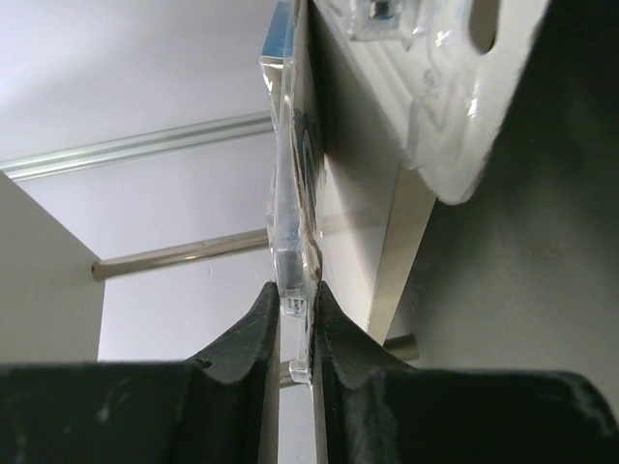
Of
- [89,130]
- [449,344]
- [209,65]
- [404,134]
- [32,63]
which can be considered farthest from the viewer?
[89,130]

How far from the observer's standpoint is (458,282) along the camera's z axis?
0.239 meters

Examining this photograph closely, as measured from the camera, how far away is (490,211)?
7.28 inches

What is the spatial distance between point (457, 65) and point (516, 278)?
0.142m

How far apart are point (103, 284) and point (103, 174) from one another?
11.58 inches

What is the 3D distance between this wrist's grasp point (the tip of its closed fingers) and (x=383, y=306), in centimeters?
7.2

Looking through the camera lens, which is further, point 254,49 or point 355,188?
point 254,49

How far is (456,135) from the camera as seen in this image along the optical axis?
0.220 ft

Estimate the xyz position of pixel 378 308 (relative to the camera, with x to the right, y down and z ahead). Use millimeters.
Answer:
(37, 39, 203)

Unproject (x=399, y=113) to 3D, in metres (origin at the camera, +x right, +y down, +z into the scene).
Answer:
(0.020, -0.028, 0.086)

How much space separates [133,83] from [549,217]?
1.669 feet

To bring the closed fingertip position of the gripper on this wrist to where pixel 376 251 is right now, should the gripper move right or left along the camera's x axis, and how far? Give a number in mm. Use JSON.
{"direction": "right", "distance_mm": 31}

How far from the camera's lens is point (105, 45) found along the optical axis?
41.0cm

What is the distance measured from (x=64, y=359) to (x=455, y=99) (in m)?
0.412

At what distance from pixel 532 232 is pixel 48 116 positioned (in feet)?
1.986

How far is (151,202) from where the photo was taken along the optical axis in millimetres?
656

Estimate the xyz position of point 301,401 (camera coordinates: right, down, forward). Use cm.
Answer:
(-1.4, 28.3, 64.2)

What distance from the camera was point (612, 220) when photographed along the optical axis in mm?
115

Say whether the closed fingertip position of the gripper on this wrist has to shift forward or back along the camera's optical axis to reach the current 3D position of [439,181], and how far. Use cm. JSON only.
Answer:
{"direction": "back", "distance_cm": 7.2}

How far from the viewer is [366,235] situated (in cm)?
16.5

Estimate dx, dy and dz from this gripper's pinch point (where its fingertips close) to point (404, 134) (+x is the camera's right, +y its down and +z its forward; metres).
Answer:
(0.025, -0.043, -0.064)

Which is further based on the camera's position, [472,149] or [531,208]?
[531,208]

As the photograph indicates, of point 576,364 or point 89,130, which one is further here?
point 89,130

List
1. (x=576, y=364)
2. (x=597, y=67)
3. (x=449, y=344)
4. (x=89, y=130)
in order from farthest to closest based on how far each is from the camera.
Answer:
(x=89, y=130)
(x=449, y=344)
(x=576, y=364)
(x=597, y=67)

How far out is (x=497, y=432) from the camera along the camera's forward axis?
31 mm

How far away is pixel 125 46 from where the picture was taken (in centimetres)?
41.8

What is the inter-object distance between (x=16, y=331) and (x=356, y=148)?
12.72 inches
